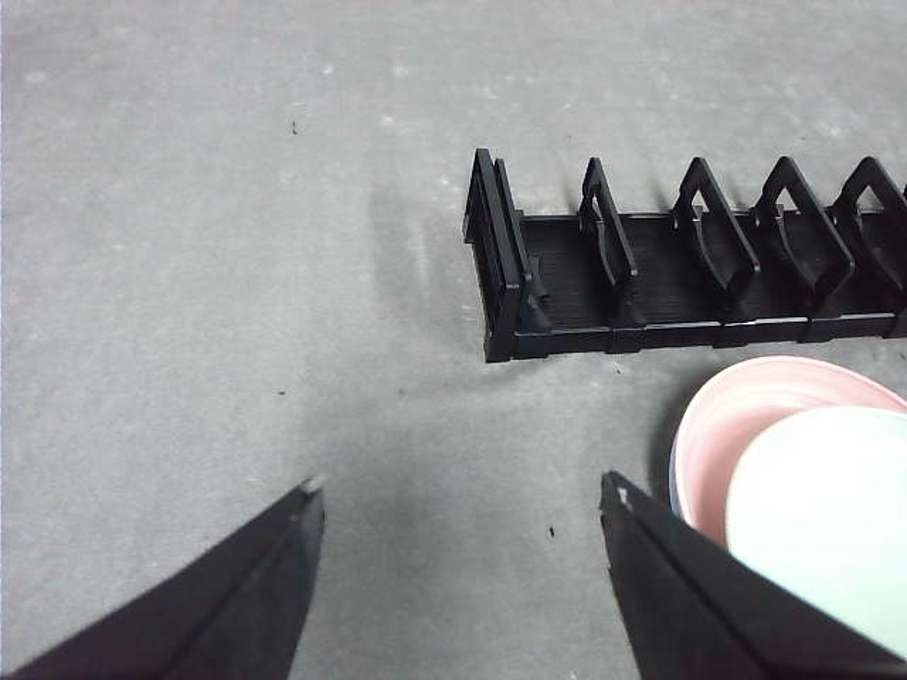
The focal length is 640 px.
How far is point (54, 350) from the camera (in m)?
0.393
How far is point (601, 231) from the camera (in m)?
0.460
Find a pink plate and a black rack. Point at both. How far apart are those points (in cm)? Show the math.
Pink plate: pixel (723, 425), depth ≈ 41.2 cm
Black rack: pixel (680, 282), depth ≈ 46.4 cm
Difference across the image ≈ 9.7 cm
Depth difference = 46.4 − 41.2 = 5.2 cm
Straight-line distance = √(difference across the image² + depth difference²) = √(9.7² + 5.2²) = 11.0 cm
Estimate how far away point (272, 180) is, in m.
0.493
